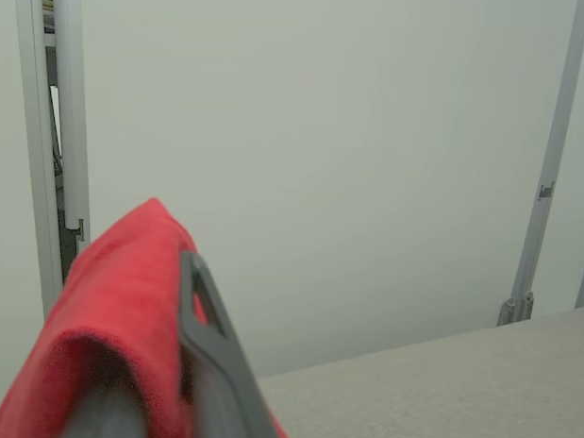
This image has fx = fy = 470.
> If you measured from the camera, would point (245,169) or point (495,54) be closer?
Point (245,169).
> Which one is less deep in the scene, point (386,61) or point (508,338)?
Point (508,338).
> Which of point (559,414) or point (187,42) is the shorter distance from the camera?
Point (559,414).
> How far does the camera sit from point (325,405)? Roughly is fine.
50 centimeters.
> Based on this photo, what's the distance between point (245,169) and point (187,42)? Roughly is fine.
21 centimeters.
